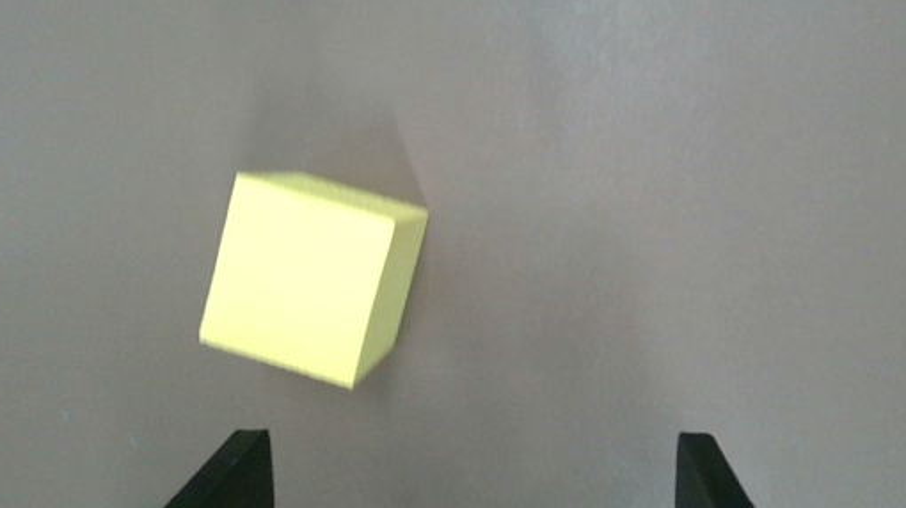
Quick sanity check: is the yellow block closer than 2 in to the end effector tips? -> Nope.
